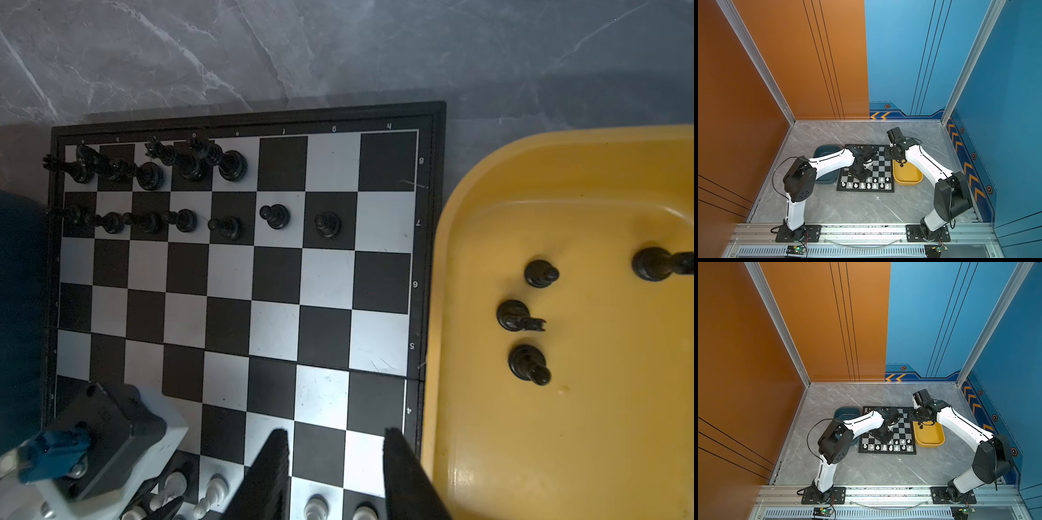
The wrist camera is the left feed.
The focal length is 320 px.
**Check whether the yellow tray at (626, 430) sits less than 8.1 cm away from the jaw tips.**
No

